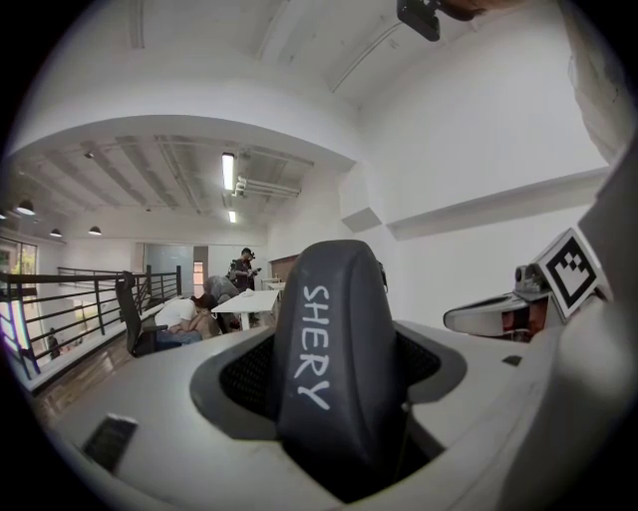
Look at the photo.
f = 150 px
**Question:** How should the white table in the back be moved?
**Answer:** Lift it by opposite edges, with two people

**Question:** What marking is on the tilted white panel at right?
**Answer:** It has a black-and-white square marker with a blocky pattern, like a fiducial tag.

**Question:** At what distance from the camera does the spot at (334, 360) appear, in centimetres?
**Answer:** Around 6 cm

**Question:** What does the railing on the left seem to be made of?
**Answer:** Black-painted metal

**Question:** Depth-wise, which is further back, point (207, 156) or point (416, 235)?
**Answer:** Point (207, 156)

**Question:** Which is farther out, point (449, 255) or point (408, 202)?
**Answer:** Point (408, 202)

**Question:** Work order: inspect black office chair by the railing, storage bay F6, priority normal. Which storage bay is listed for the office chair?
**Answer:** The office chair is listed under storage bay F6.

